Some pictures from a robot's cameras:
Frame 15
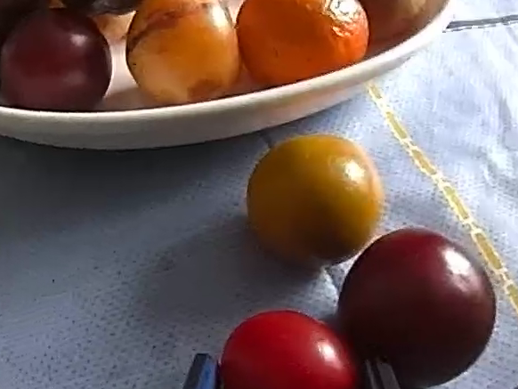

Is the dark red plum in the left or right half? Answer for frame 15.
Right
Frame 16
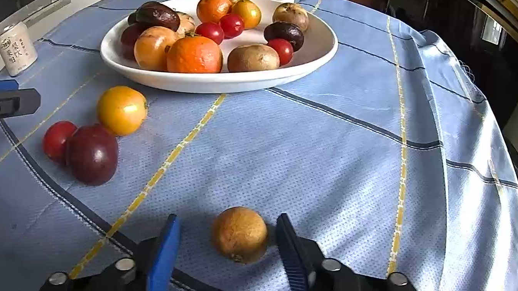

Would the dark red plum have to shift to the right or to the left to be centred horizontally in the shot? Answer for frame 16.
Right
